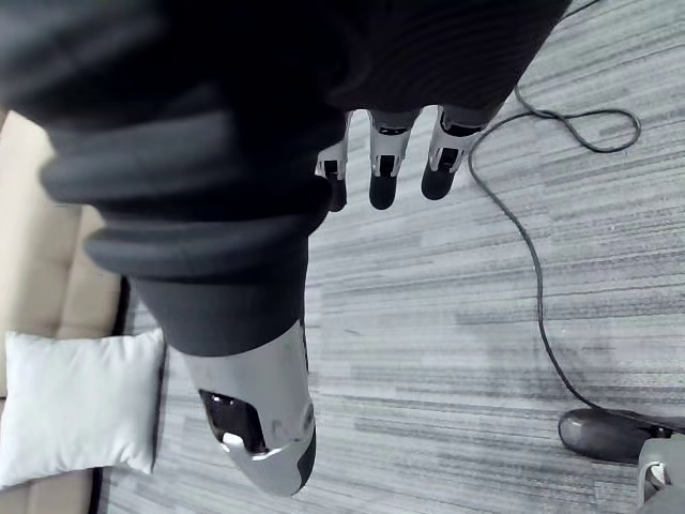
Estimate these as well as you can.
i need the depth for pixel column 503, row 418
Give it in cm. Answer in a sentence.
The distance between the lens and pixel column 503, row 418 is 55.1 centimeters.

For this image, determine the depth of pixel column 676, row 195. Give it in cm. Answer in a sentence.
The camera sees pixel column 676, row 195 at a depth of 49.8 centimeters.

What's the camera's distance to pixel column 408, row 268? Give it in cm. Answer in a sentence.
In camera coordinates, pixel column 408, row 268 has a depth of 68.3 centimeters.

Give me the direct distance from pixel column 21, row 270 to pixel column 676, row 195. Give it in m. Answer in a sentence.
The segment joining pixel column 21, row 270 and pixel column 676, row 195 has a length of 1.591 meters.

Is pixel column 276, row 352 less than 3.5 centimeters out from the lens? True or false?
false

